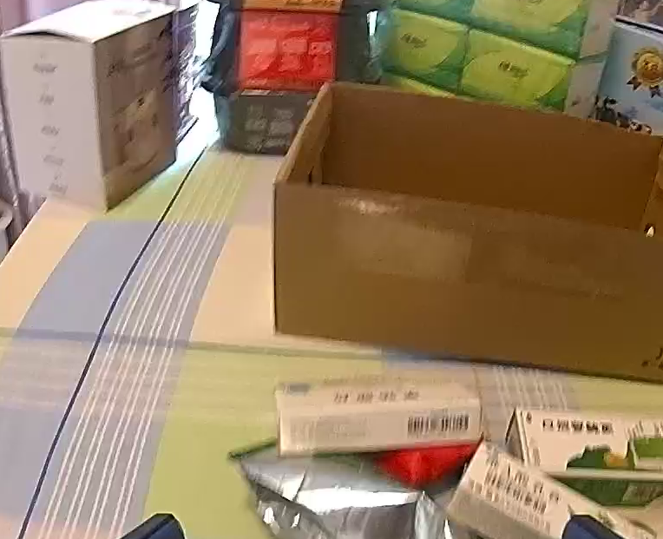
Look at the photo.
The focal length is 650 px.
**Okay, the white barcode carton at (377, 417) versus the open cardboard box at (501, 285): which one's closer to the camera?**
white barcode carton

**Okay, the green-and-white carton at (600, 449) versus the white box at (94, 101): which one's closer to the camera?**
green-and-white carton

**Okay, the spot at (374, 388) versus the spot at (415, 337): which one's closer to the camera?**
spot at (374, 388)

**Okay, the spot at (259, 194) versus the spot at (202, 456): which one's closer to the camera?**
spot at (202, 456)

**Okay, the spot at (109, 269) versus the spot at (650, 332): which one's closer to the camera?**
spot at (650, 332)

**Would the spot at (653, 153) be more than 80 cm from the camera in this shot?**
No

